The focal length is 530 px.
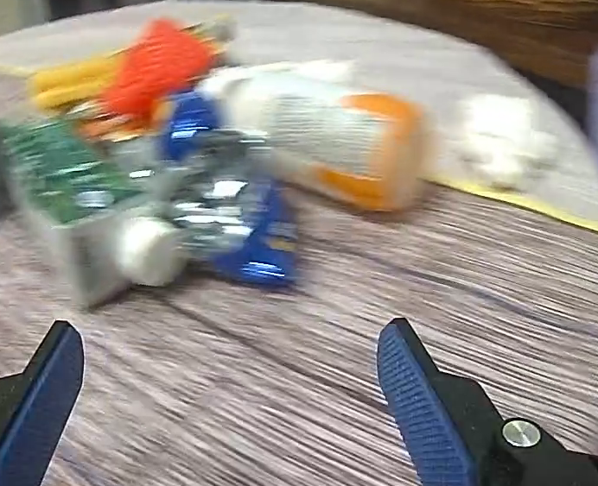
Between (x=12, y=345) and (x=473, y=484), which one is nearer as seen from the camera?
(x=473, y=484)

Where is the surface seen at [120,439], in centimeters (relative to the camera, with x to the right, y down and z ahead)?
(-6.4, 7.4, 18.0)

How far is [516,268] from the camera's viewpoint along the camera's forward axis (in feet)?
0.833

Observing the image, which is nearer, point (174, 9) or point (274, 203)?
point (274, 203)

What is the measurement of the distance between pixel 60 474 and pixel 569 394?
0.651 ft

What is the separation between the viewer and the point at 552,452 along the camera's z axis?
0.075 m

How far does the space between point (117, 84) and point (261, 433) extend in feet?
0.825

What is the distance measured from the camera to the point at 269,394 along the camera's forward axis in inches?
7.86

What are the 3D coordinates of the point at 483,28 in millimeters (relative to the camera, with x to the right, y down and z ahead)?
(235, -257, 591)

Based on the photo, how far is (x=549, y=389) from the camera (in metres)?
0.196

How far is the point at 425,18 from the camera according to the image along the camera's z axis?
25.25 inches

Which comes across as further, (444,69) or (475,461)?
(444,69)

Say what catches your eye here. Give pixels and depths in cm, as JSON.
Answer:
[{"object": "blue wrapper", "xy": [254, 237], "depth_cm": 23.7}, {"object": "crumpled white tissue", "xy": [502, 146], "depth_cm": 31.0}]

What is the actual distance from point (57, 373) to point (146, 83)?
10.16 inches

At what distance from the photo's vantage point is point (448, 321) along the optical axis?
228mm

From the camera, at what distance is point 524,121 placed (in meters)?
0.314

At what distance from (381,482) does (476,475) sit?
10.8 cm

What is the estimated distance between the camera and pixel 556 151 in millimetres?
347
